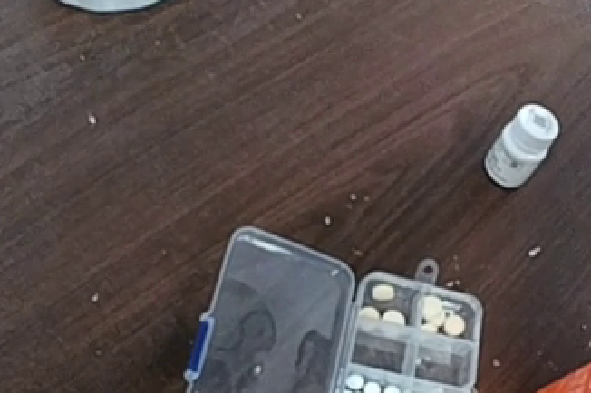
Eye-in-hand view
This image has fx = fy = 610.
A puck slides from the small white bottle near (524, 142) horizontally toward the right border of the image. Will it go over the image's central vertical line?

No.

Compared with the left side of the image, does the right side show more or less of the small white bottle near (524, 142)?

More.

